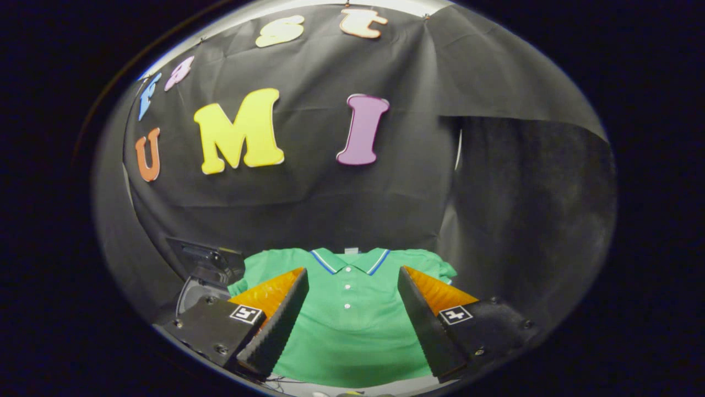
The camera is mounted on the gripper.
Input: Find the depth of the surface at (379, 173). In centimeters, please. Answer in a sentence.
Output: Looking through the camera, the surface at (379, 173) is about 62.7 cm away.
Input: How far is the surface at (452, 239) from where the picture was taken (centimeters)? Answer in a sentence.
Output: The surface at (452, 239) appears at a camera distance of 61.4 cm.
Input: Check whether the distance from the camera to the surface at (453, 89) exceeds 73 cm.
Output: No
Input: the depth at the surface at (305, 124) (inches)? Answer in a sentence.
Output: The distance between the lens and the surface at (305, 124) is 19.6 in.
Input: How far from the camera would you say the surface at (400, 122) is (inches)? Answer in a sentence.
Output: The distance from the camera to the surface at (400, 122) is 21.0 in.
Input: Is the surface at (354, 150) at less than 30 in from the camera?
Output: Yes
